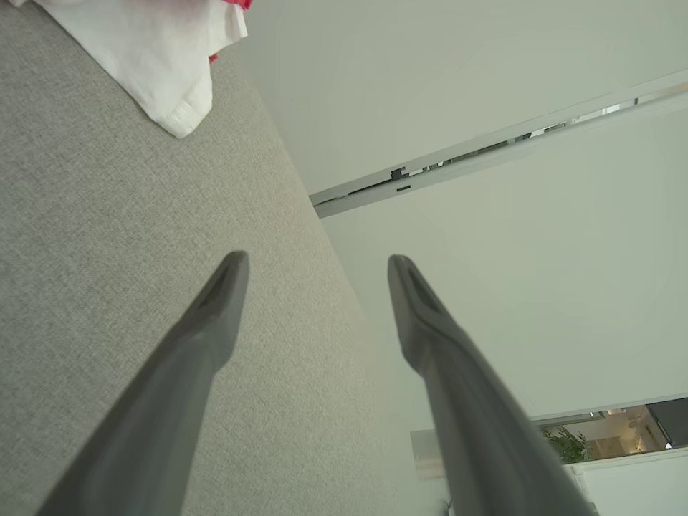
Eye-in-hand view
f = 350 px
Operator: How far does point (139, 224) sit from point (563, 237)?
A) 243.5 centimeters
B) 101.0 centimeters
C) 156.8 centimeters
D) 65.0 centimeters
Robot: B) 101.0 centimeters
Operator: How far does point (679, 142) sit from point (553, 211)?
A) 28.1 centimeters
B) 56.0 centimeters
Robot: A) 28.1 centimeters
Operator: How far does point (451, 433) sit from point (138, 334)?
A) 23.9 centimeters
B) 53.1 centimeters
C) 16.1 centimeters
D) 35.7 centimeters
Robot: C) 16.1 centimeters
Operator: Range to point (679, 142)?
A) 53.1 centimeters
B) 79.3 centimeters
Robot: B) 79.3 centimeters
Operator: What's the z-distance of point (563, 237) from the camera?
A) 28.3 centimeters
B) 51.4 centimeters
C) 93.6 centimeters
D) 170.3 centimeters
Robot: C) 93.6 centimeters
